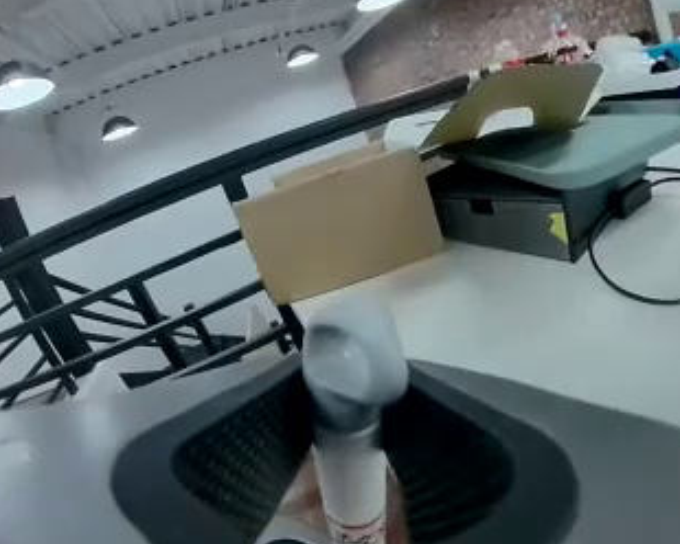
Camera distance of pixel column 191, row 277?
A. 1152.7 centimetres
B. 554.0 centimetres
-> B.
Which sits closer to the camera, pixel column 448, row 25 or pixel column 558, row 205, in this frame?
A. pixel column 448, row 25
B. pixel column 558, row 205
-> B.
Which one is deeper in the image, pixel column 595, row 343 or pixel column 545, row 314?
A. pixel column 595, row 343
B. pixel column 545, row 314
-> B.
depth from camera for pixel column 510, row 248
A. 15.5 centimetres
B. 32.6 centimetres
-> B.
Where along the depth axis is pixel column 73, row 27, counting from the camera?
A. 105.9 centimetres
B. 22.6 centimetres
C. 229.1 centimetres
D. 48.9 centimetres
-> C.
